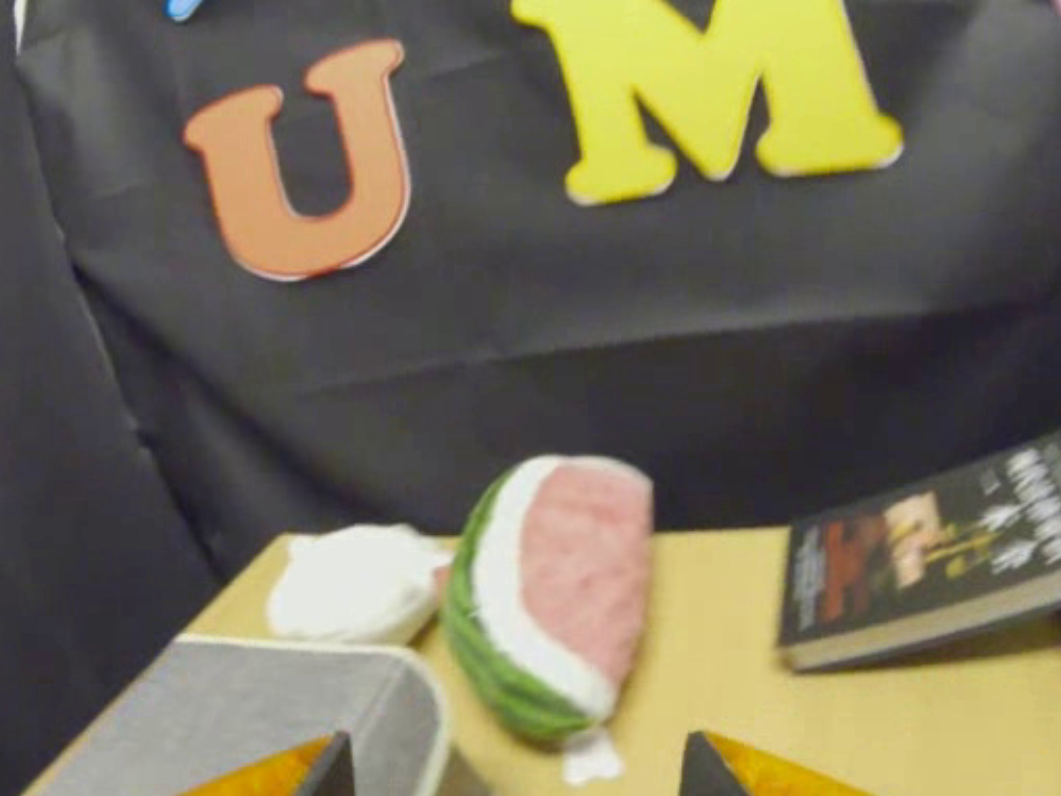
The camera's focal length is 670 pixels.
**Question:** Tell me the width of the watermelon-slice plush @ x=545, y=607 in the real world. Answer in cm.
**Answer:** ~14.0cm

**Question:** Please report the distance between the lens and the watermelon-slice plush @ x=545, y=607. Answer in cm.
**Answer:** ~43.4cm

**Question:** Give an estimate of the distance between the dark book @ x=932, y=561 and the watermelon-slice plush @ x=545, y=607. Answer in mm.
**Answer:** ~283mm

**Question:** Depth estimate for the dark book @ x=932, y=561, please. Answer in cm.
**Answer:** ~42.2cm

